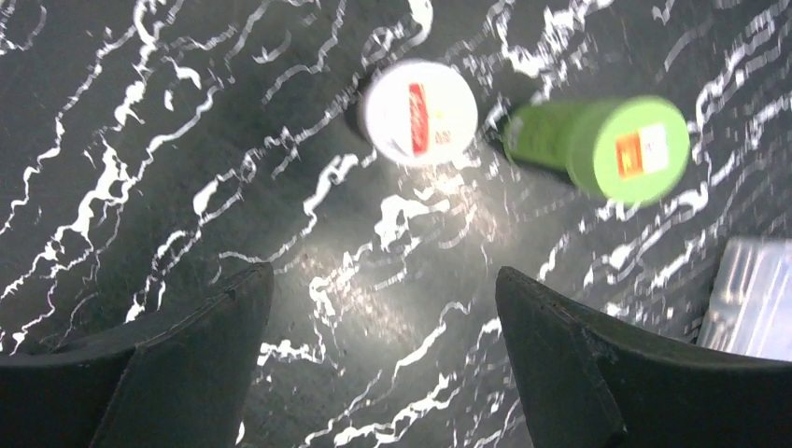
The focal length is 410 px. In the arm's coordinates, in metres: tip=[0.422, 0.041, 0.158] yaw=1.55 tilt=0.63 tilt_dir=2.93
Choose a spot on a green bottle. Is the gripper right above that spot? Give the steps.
Green bottle: at (607, 145)
Spot straight below the gripper: (357, 202)
Gap right in the picture ≈ 0.109 m
Gap up in the picture ≈ 0.045 m
Picture right, in the arm's axes = (cos(yaw), sin(yaw)) = (cos(1.55), sin(1.55)) = (0.021, 1.000)
Picture up, in the arm's axes = (-sin(yaw), cos(yaw)) = (-1.000, 0.021)
Move = gap right · picture right + gap up · picture up = 0.109 · (0.021, 1.000) + 0.045 · (-1.000, 0.021) = (-0.043, 0.110) m
Goal = tip + move = (0.422, 0.041) + (-0.043, 0.110) = (0.379, 0.151) m
Length of the move = √((-0.043)² + 0.110²) = 0.118 m
Lined up (within 0.02 m)? 0.118 ≥ 0.02, so no
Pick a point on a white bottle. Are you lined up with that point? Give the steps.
White bottle: at (418, 112)
Spot straight below the gripper: (357, 202)
Gap right in the picture ≈ 0.020 m
Gap up in the picture ≈ 0.059 m
Picture right, in the arm's axes = (cos(yaw), sin(yaw)) = (cos(1.55), sin(1.55)) = (0.021, 1.000)
Picture up, in the arm's axes = (-sin(yaw), cos(yaw)) = (-1.000, 0.021)
Move = gap right · picture right + gap up · picture up = 0.020 · (0.021, 1.000) + 0.059 · (-1.000, 0.021) = (-0.059, 0.021) m
Goal = tip + move = (0.422, 0.041) + (-0.059, 0.021) = (0.363, 0.062) m
Length of the move = √((-0.059)² + 0.021²) = 0.063 m
Lined up (within 0.02 m)? 0.063 ≥ 0.02, so no
